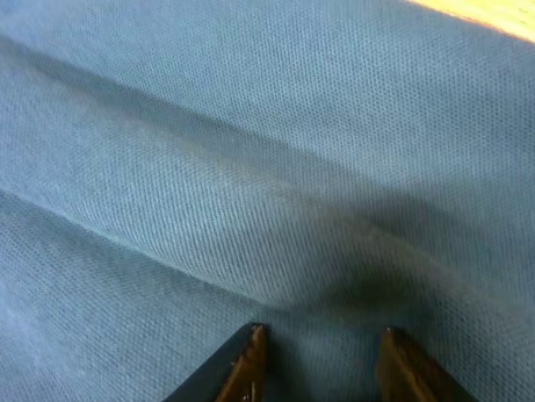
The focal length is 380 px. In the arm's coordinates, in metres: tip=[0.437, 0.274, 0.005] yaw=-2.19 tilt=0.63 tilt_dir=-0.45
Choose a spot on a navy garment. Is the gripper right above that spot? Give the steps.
Navy garment: at (332, 169)
Spot straight below the gripper: (320, 345)
Gap right in the image ~ 0.003 m
Gap up in the image ~ 0.048 m
Image right, in the arm's axes = (cos(yaw), sin(yaw)) = (cos(-2.19), sin(-2.19)) = (-0.580, -0.814)
Image up, in the arm's axes = (-sin(yaw), cos(yaw)) = (0.814, -0.580)
Move = gap right * image right + gap up * image up = 0.003 * (-0.580, -0.814) + 0.048 * (0.814, -0.580) = (0.037, -0.030) m
New position = tip + move = (0.437, 0.274) + (0.037, -0.030) = (0.474, 0.244) m
Length of the move = sqrt(0.037**2 + (-0.030)**2) = 0.048 m
Lined up (within 0.02 m)? 0.048 >= 0.02, so no
